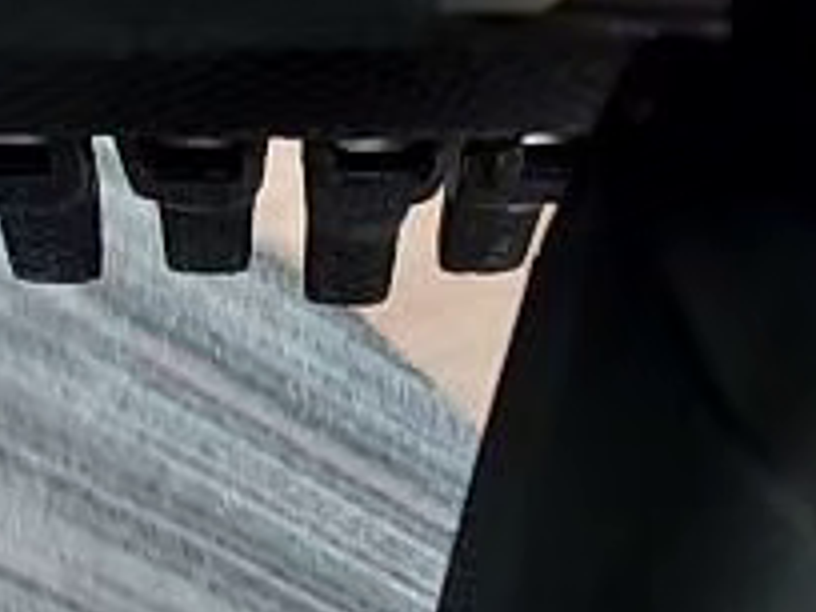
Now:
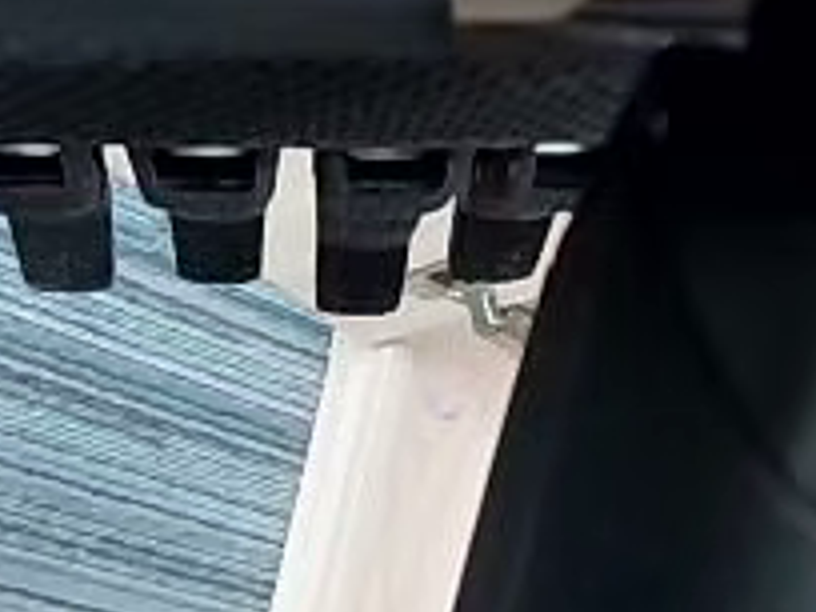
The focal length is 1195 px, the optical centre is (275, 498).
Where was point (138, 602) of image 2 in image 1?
out of view
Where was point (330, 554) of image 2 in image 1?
out of view
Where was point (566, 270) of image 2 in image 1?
on the gripper
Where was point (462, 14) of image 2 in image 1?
on the gripper
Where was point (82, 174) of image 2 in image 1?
on the gripper
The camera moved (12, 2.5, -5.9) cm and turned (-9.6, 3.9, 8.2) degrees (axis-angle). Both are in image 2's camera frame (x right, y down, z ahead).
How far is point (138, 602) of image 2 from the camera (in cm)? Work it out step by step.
Match in image 1: out of view, so can't triangulate
Depth by eye ≈ 66.8 cm
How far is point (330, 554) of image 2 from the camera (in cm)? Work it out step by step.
Match in image 1: out of view, so can't triangulate
Depth by eye ≈ 68.1 cm
